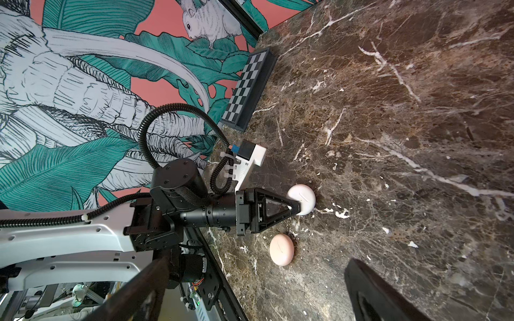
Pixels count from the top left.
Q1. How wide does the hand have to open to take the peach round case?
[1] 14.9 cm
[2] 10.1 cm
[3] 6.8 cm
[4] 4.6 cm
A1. 4

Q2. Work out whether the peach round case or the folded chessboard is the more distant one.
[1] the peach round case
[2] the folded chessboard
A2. 2

